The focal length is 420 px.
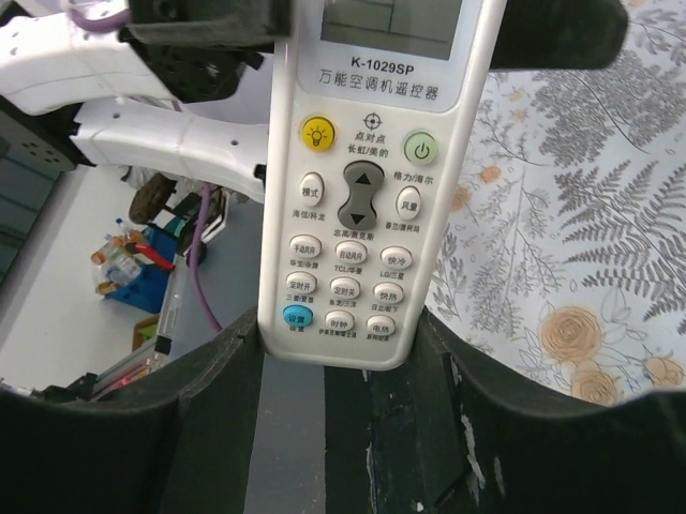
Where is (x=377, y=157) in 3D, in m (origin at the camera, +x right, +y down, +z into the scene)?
(0.008, -0.025, 0.102)

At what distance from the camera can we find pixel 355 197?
0.348ft

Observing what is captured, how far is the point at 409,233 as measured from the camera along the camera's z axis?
11.2 centimetres

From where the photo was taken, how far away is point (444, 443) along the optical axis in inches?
3.97

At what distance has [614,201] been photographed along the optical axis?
1.004 ft

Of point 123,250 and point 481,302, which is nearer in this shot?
point 481,302

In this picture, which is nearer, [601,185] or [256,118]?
[601,185]

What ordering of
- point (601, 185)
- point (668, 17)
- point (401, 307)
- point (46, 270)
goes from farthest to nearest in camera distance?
point (46, 270)
point (668, 17)
point (601, 185)
point (401, 307)

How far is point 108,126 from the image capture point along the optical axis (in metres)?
0.39

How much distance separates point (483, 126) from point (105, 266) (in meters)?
2.22

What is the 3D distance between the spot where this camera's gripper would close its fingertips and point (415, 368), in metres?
0.03

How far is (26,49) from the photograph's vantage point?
0.31 metres

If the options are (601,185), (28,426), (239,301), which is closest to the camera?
(28,426)

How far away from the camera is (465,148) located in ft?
0.34

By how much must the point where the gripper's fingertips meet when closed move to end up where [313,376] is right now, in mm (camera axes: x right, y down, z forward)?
(-31, 104, 302)

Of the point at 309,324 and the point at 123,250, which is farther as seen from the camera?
the point at 123,250

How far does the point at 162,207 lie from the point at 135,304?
79.7cm

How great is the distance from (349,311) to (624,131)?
1.042ft

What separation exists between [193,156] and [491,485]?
38.7cm

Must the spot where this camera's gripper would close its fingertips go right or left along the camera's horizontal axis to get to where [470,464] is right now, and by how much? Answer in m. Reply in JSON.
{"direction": "right", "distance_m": 0.026}

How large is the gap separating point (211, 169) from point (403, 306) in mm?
329

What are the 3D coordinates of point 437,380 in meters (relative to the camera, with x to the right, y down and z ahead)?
(0.024, 0.030, 0.106)

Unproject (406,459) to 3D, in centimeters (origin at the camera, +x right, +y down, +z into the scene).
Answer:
(5.1, 15.8, 33.4)

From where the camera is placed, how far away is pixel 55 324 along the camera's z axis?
6.679 ft

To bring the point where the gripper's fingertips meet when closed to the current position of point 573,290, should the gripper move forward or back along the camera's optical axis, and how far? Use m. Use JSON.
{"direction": "forward", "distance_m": 0.150}

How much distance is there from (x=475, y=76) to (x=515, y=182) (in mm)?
308

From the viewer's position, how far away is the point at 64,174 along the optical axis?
2.26m
